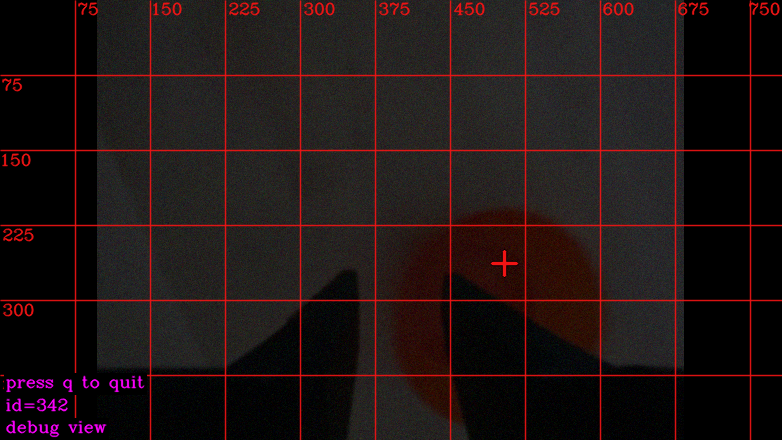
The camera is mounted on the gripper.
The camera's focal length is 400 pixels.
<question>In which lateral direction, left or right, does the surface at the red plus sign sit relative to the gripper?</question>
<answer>Right.</answer>
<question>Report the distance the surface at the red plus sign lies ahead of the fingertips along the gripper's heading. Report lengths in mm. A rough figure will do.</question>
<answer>133 millimetres.</answer>
